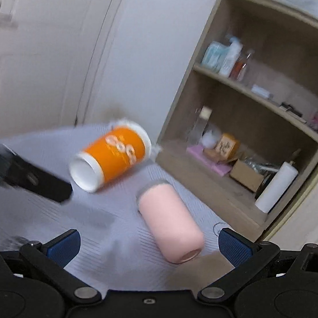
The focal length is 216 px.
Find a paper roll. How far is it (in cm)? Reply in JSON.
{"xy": [277, 187], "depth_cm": 60.3}
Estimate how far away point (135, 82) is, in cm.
123.9
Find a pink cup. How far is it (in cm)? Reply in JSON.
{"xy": [170, 227], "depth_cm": 27.3}
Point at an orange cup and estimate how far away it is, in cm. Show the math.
Pixel: (111, 158)
Endpoints: (97, 138), (122, 175)
Size in the image = √((122 - 97)² + (175 - 138)²) = 45 px
Real size ≈ 7.4 cm
Depth = focal length · real size / size in the image = 216 · 7.4 / 45 = 35.5 cm
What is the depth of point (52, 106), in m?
1.263
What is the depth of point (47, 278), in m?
0.061
